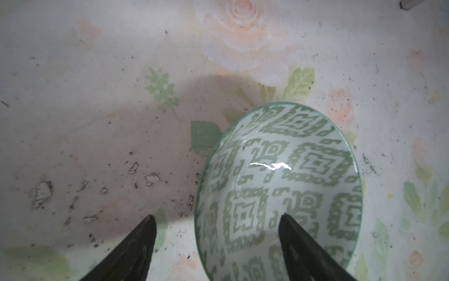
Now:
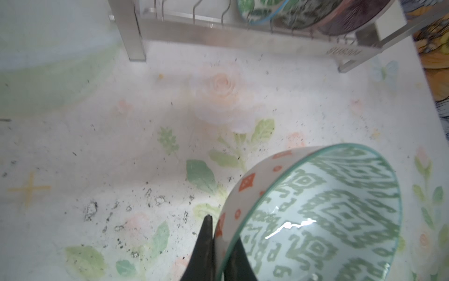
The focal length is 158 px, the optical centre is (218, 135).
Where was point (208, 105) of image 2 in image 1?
[223, 40]
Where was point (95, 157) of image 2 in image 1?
[44, 110]
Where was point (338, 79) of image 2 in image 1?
[399, 18]
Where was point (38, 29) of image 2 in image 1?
out of view
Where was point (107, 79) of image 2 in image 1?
out of view
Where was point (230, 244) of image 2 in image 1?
moved
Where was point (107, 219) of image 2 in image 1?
[71, 206]
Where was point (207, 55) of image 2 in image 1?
out of view
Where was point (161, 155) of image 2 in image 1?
[153, 112]
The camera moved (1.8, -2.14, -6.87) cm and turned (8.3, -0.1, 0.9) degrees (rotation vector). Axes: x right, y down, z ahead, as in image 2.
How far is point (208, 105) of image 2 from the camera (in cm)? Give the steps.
Same point in image 1: (223, 40)
Lens distortion: small, but non-square pixels can throw off triangulation
Depth by eye: about 22.9 cm
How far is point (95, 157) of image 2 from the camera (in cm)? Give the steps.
Same point in image 1: (44, 110)
Lens distortion: small
With the camera's turn undone = (44, 110) rotated by (-8.3, 0.1, -0.9) degrees = (46, 136)
Disparity in x = 46 - 95 = -49 px
Pixels from centre = 46 - 218 = -172 px
Depth = (focal length * move right - pixels from centre * move ahead) / disparity = (158 * 1.8 - (-172) * (-6.87)) / (-49) = (284.4 - 1181.64) / (-49) = -897.24 / (-49) = 18.3 cm
